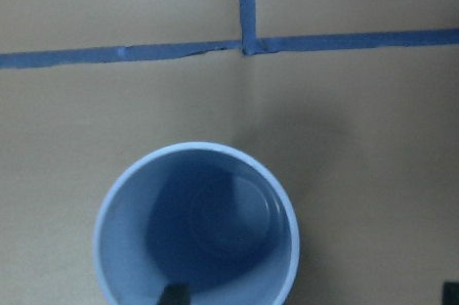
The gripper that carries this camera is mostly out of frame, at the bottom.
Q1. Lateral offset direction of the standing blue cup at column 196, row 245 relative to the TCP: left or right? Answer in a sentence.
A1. From the hand's current position, the standing blue cup at column 196, row 245 is to the left.

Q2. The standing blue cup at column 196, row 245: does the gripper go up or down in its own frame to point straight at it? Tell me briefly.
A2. It's down in the gripper's frame.

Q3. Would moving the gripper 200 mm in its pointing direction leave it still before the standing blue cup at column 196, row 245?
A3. No.

